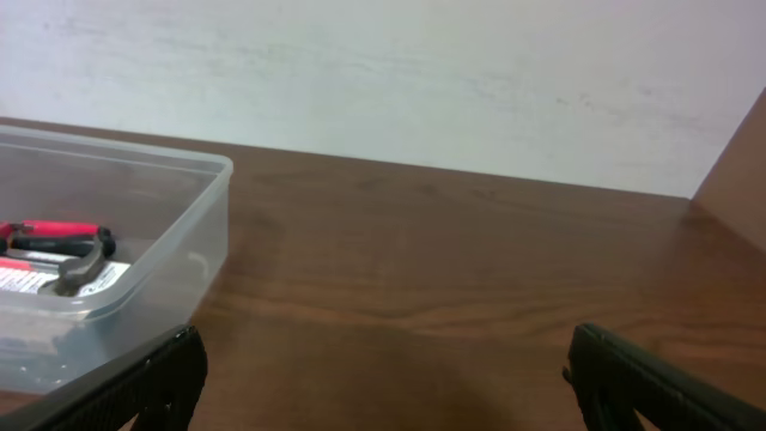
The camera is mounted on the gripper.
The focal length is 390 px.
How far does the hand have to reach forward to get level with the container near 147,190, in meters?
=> 0.259 m.
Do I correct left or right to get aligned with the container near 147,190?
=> Left.
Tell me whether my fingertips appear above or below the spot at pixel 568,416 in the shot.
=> Above.
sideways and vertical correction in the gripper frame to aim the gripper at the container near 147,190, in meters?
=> Left by 0.215 m and down by 0.057 m.
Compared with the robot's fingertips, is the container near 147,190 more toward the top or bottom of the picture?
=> Top.
